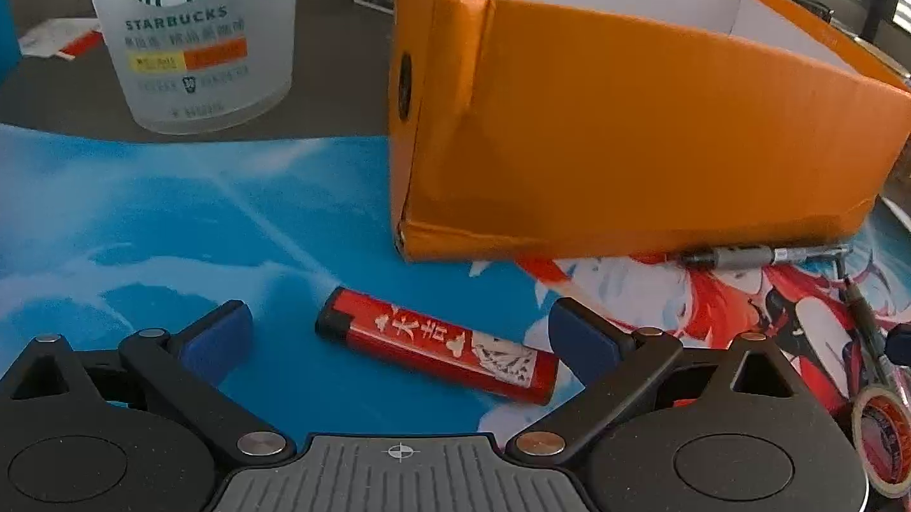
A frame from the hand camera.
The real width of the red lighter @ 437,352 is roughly 0.018 meters.
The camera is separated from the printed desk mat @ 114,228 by 0.186 meters.
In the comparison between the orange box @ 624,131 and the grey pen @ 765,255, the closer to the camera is the orange box.
